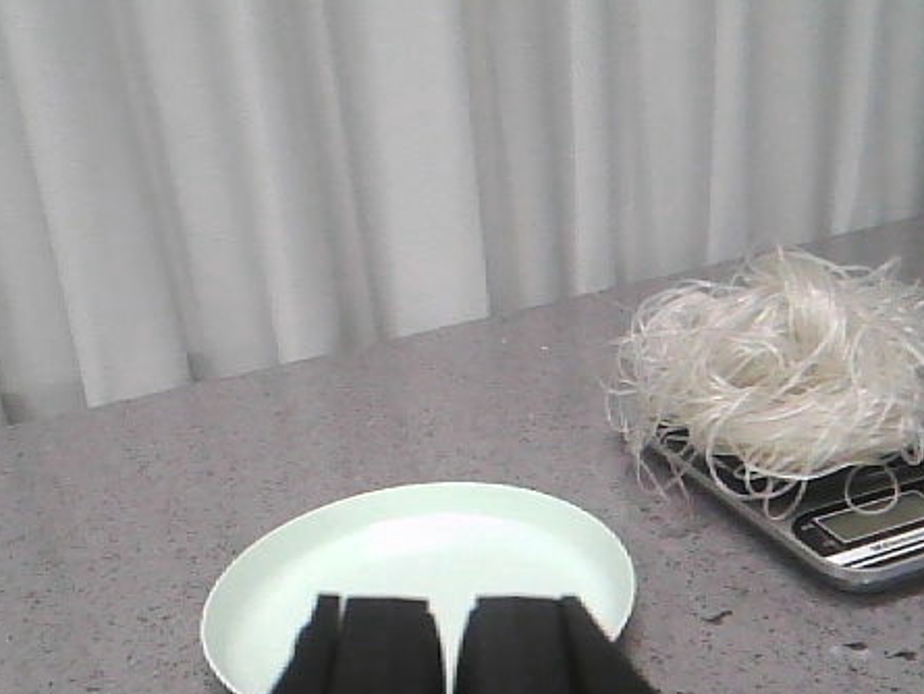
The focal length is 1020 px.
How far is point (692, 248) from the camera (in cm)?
90.7
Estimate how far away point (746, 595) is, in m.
0.438
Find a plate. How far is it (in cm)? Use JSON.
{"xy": [441, 543], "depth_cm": 49.7}
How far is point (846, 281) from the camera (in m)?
0.486
